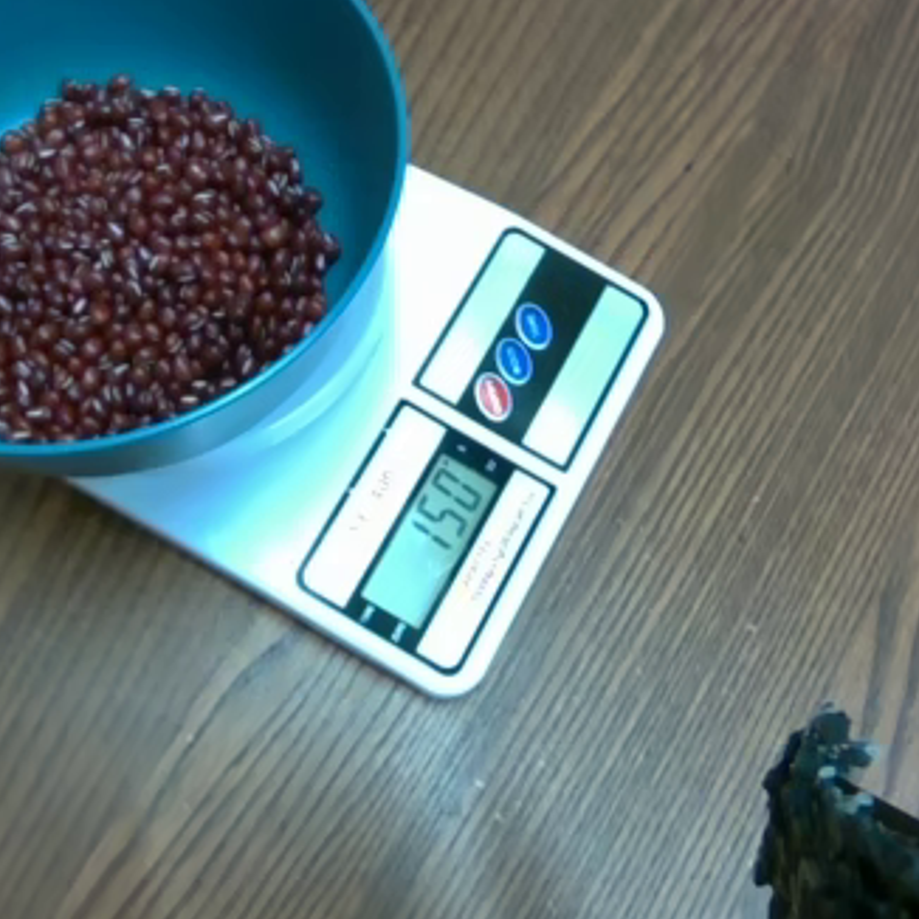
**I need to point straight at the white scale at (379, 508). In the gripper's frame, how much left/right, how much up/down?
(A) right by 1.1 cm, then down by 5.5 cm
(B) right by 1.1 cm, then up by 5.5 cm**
A

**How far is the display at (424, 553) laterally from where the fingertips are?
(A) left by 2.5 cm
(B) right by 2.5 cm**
B

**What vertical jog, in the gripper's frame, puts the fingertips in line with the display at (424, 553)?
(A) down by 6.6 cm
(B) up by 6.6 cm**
A

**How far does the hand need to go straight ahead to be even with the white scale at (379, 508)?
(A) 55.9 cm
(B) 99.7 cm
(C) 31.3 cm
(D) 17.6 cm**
D

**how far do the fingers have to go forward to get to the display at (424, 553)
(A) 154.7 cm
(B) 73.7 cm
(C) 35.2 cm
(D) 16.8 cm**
D

